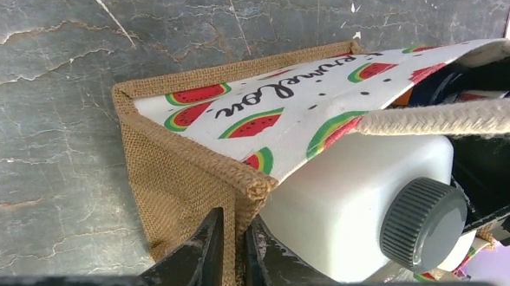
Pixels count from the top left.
how far left or right do the fingers have to go to be in line with the grey ribbed cap near (423, 223)
(Unit: cm)
Answer: right 6.5
how far left or right do the fingers have to go to be in line with the canvas bag near (172, 188)
(Unit: cm)
Answer: left 3.3
Please report the distance between the lens and the grey ribbed cap near (423, 223). (Unit: cm) Digits only.
Answer: 11.4
What's the z-distance of the canvas bag near (172, 188) from the camera, in cm? Digits only.
Answer: 18.3
